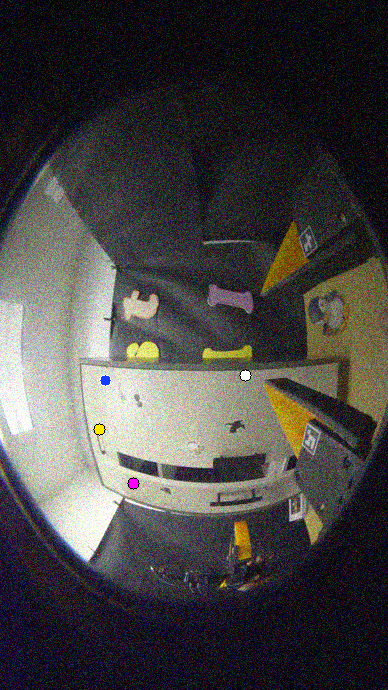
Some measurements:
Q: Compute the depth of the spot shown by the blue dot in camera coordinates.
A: 439mm.
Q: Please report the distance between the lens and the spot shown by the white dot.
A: 402mm.
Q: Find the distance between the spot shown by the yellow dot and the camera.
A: 438mm.
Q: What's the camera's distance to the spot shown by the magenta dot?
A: 419mm.
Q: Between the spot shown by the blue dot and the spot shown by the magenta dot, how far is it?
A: 385mm.
